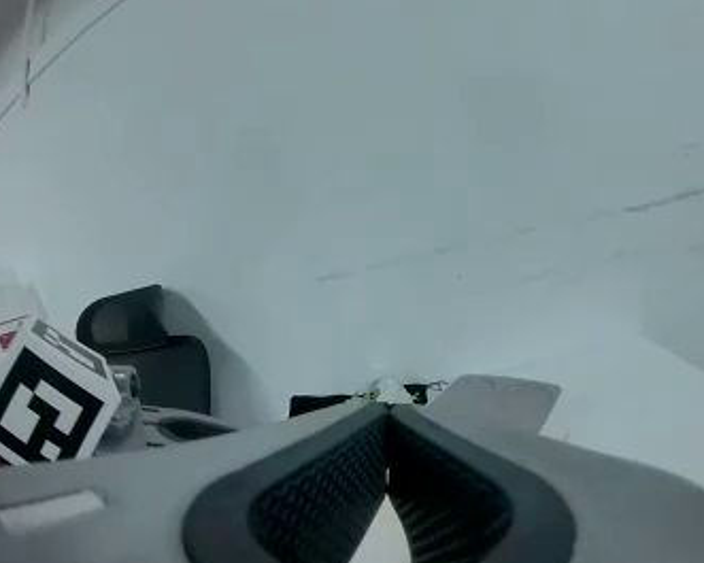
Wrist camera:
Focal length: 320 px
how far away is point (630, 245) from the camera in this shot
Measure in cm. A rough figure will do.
56 cm
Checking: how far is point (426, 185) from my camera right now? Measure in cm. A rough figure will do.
66 cm
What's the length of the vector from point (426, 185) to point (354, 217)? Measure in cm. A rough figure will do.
18 cm
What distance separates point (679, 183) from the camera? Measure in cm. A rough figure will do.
50 cm
